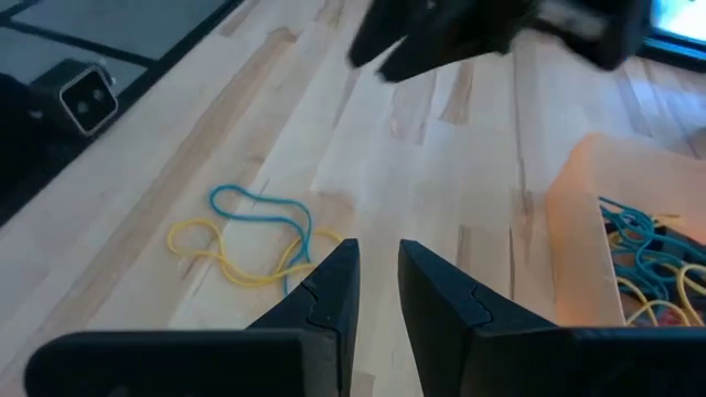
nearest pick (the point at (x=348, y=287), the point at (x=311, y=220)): the point at (x=348, y=287)
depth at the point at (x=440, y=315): 7.3 centimetres
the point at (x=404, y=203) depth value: 30.8 centimetres
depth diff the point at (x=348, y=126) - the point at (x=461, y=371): 29.2 centimetres
